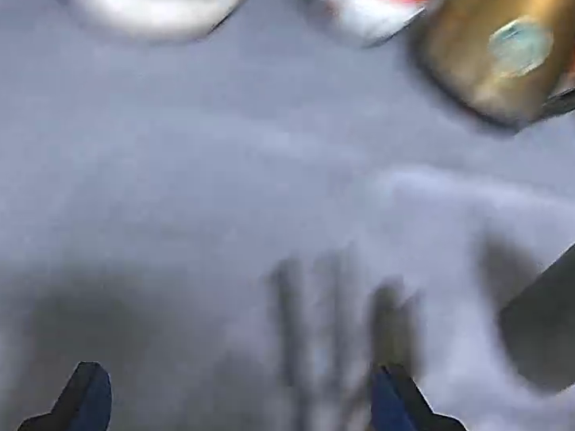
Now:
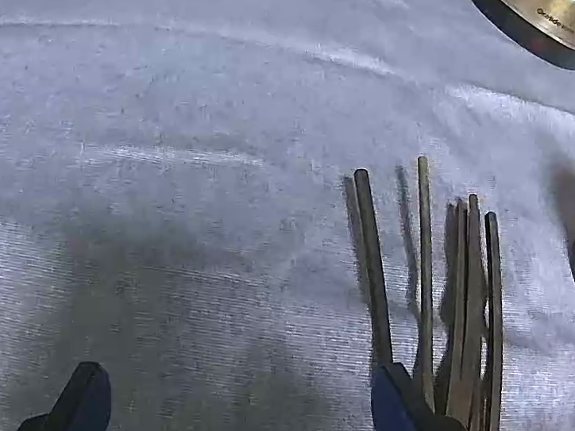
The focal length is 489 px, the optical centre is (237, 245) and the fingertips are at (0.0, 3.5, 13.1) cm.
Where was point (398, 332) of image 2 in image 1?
[320, 412]
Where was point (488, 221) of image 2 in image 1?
[412, 302]
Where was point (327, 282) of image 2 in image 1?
[255, 367]
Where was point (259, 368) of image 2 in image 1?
out of view
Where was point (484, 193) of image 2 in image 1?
[411, 273]
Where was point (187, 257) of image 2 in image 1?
[129, 337]
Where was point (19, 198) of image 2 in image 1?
out of view
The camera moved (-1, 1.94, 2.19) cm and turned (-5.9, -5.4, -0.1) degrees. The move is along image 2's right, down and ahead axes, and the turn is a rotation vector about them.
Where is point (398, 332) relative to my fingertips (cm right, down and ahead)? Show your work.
Match in image 1: (320, 412)
Lens distortion: too large to triangulate
Depth ~ 21.6 cm
Right of the camera ~ 7.5 cm
Down from the camera ~ 4.0 cm
Offset = (right, down, depth) - fingertips = (7.5, 4.0, 21.6) - (0.0, 3.5, 13.1) = (7.5, 0.5, 8.5) cm
Would closing now pinch that exact spot? no
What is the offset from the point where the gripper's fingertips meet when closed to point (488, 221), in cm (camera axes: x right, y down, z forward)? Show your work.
Match in image 1: (412, 302)
Lens distortion: too large to triangulate
Depth ~ 25.3 cm
Right of the camera ~ 14.4 cm
Down from the camera ~ -1.4 cm
Offset = (right, down, depth) - fingertips = (14.4, -1.4, 25.3) - (0.0, 3.5, 13.1) = (14.4, -4.9, 12.2) cm
Would closing now pinch that exact spot? no
